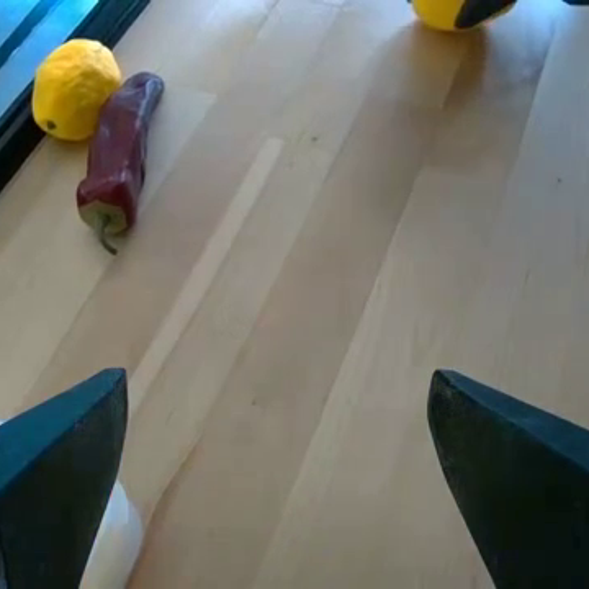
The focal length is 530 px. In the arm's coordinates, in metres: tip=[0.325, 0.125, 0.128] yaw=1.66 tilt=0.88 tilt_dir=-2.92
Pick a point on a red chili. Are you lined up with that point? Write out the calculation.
Red chili: at (112, 185)
Where the gripper would land if lowered vertically: (310, 501)
Error right in the image ≈ -0.094 m
Error up in the image ≈ 0.159 m
Image right, in the arm's axes = (cos(yaw), sin(yaw)) = (cos(1.66), sin(1.66)) = (-0.089, 0.996)
Image up, in the arm's axes = (-sin(yaw), cos(yaw)) = (-0.996, -0.089)
Move = error right × image right + error up × image up = -0.094 × (-0.089, 0.996) + 0.159 × (-0.996, -0.089) = (-0.150, -0.108) m
New position = tip + move = (0.325, 0.125) + (-0.150, -0.108) = (0.175, 0.017) m
Distance to move = √((-0.150)² + (-0.108)²) = 0.185 m
Lined up (within 0.02 m)? 0.185 ≥ 0.02, so no
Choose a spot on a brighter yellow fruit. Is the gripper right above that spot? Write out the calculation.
Brighter yellow fruit: at (79, 74)
Where the gripper would land if lowered vertically: (310, 501)
Error right in the image ≈ -0.120 m
Error up in the image ≈ 0.240 m
Image right, in the arm's axes = (cos(yaw), sin(yaw)) = (cos(1.66), sin(1.66)) = (-0.089, 0.996)
Image up, in the arm's axes = (-sin(yaw), cos(yaw)) = (-0.996, -0.089)
Move = error right × image right + error up × image up = -0.120 × (-0.089, 0.996) + 0.240 × (-0.996, -0.089) = (-0.228, -0.141) m
New position = tip + move = (0.325, 0.125) + (-0.228, -0.141) = (0.097, -0.016) m
Distance to move = √((-0.228)² + (-0.141)²) = 0.268 m
Lined up (within 0.02 m)? 0.268 ≥ 0.02, so no
